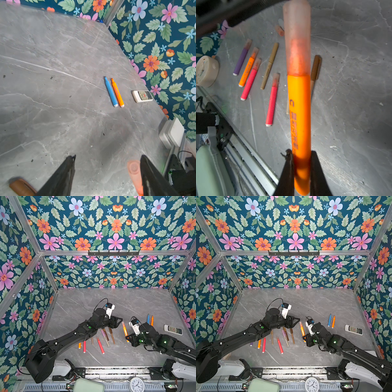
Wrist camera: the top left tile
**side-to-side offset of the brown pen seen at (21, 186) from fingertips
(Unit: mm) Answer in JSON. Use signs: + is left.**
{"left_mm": 142}

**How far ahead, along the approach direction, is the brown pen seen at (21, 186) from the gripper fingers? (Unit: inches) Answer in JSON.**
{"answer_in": 1.7}

